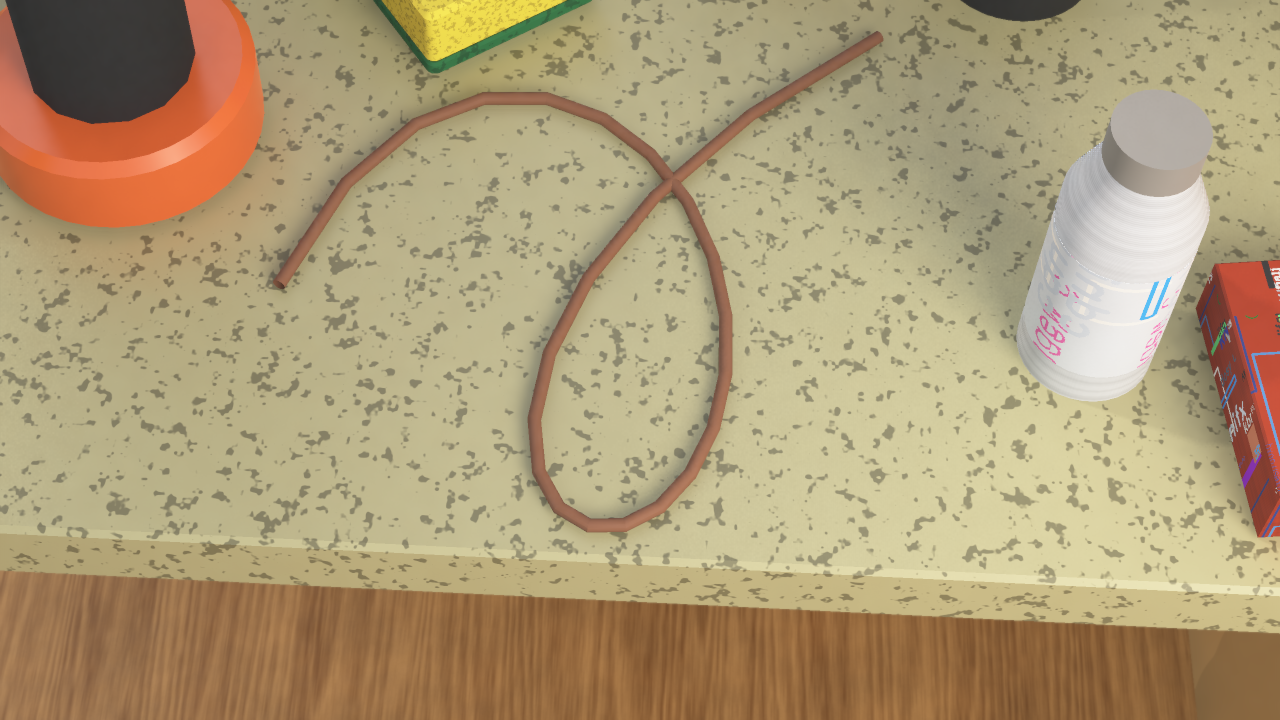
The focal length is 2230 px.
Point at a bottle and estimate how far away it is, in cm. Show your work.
Pixel: (1118, 249)
Edge pixels: (1051, 220), (1188, 269)
Size in the image = √((1188 − 1051)² + (269 − 220)²) = 145 px
Actual size ≈ 4.4 cm
Depth = focal length × actual size / size in the image = 2230 × 4.4 / 145 = 67.7 cm
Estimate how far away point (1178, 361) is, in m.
0.748
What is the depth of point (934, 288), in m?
0.761
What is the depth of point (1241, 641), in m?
1.381
